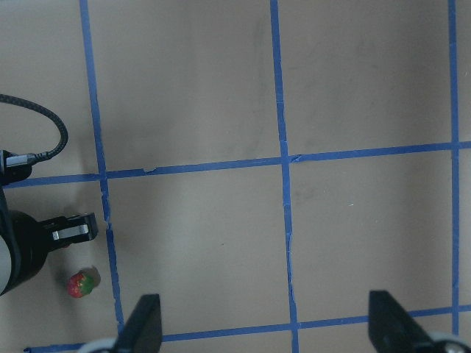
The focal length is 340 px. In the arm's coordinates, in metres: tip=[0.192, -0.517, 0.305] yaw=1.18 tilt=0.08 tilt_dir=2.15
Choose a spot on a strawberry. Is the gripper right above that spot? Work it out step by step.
Strawberry: pixel (81, 284)
Spot straight below the gripper: (238, 211)
Offset right in the image ≈ -0.206 m
Offset up in the image ≈ -0.088 m
Image right, in the arm's axes = (cos(yaw), sin(yaw)) = (cos(1.18), sin(1.18)) = (0.381, 0.925)
Image up, in the arm's axes = (-sin(yaw), cos(yaw)) = (-0.925, 0.381)
Move = offset right · image right + offset up · image up = -0.206 · (0.381, 0.925) + (-0.088) · (-0.925, 0.381) = (0.003, -0.224) m
New position = tip + move = (0.192, -0.517) + (0.003, -0.224) = (0.195, -0.741) m
Length of the move = √(0.003² + (-0.224)²) = 0.224 m
Lined up (within 0.02 m)? 0.224 ≥ 0.02, so no
